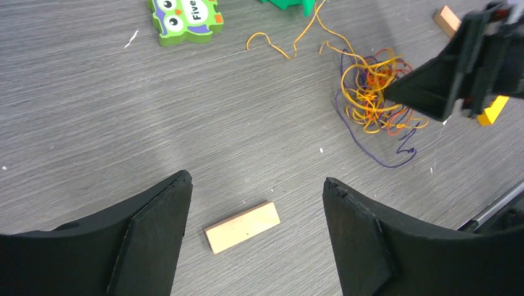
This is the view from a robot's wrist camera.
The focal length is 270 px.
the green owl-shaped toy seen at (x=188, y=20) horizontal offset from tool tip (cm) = 7.2 to the left
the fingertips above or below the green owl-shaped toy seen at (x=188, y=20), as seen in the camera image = below
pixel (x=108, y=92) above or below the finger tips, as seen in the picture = above
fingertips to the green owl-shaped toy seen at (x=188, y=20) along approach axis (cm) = 19.4
